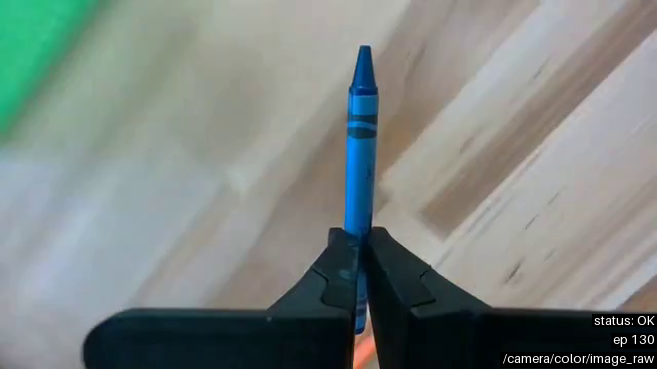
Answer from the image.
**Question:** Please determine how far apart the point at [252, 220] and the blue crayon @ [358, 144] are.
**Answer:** Roughly 0.093 metres.

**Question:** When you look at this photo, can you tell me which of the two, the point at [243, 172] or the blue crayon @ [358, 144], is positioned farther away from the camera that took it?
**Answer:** The point at [243, 172] is further.

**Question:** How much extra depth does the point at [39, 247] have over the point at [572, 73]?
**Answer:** That's about 0.029 metres.

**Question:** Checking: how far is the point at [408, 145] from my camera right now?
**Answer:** Somewhere near 0.155 metres.

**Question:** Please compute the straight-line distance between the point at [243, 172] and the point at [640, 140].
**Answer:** 0.183 metres or so.

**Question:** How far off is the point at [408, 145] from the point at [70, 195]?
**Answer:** Looks like 0.171 metres.

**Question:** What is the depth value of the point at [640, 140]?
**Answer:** Roughly 0.149 metres.

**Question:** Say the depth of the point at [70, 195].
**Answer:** Its depth is about 0.168 metres.

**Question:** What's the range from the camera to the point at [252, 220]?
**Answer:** About 0.166 metres.

